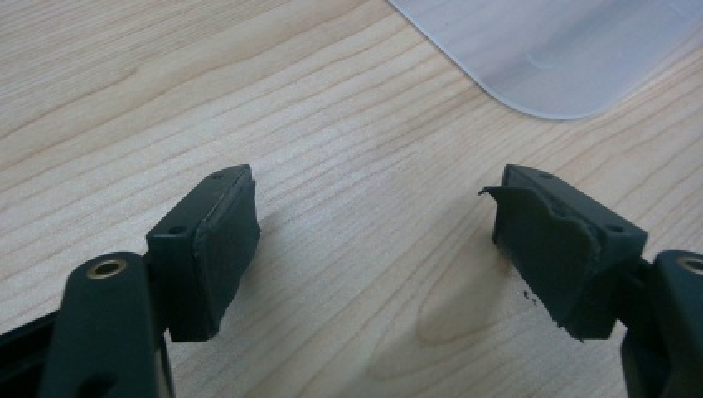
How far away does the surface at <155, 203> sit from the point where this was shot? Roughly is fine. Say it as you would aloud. One hundred eleven millimetres
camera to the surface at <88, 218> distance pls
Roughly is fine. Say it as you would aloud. One hundred nine millimetres
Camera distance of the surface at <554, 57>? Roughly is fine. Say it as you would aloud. One hundred thirty-eight millimetres
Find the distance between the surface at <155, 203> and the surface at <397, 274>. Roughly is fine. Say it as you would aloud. Seventy-seven millimetres
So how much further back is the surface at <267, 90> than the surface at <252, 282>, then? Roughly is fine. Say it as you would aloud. Twenty-eight millimetres
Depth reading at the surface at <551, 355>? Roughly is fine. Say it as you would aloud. Ninety-five millimetres
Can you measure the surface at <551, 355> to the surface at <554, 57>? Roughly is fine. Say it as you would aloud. One hundred nine millimetres
